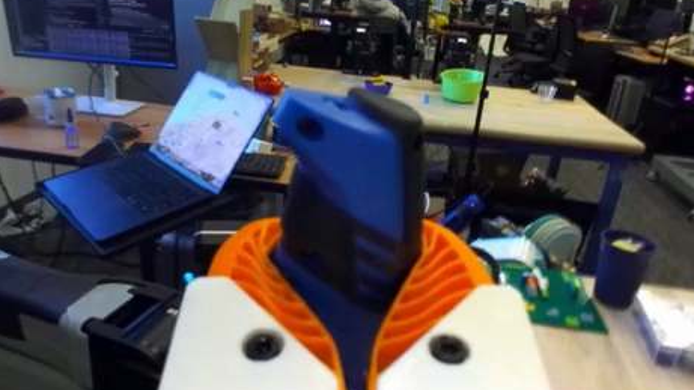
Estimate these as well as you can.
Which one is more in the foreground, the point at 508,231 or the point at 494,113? point at 508,231
